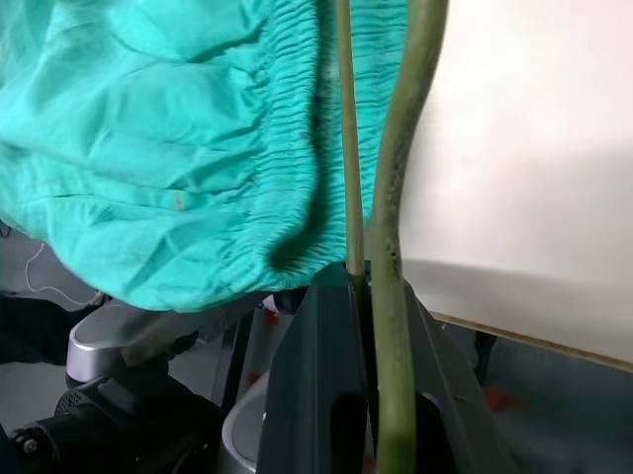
### Between the surface at [565, 30] and the surface at [418, 103], what's closest to the camera?
The surface at [418, 103].

### Which is further off, the surface at [502, 111] or the surface at [191, 57]?
The surface at [191, 57].

### How far does the camera sit from the surface at [288, 49]? Answer in inches.
4.9 in.

### At what distance from the camera does the surface at [73, 266] appear? Answer in inches.
7.2 in.

### What's the camera's distance to the surface at [194, 396]? Answer in inches.
13.2 in.

